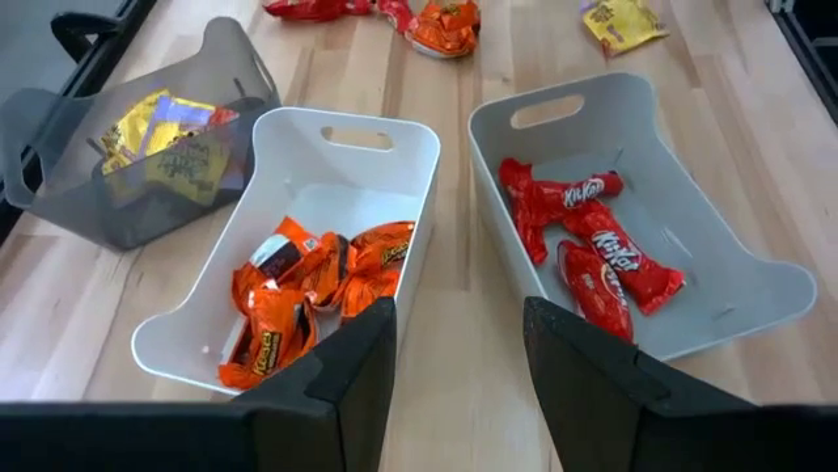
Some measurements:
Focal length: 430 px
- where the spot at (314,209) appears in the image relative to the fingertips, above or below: above
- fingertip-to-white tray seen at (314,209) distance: 268 mm
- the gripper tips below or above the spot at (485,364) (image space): above
